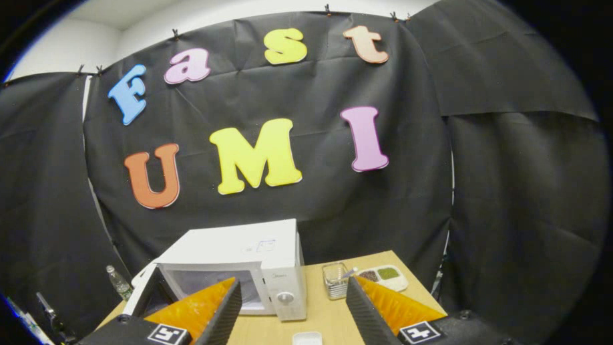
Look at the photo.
Tell me how far it is between the point at [123, 206] and the point at [186, 341].
1: 1744 mm
2: 1169 mm
Answer:
2
What's the depth to the point at [123, 206]?
1: 795 mm
2: 375 mm
Answer:
1
Quick one: depth of the point at [465, 181]?
1: 1312 mm
2: 466 mm
3: 2201 mm
4: 782 mm
Answer:
4
Does the point at [357, 58] appear closer to the camera than the point at [218, 308] in this picture?
1: No
2: Yes
Answer:
1
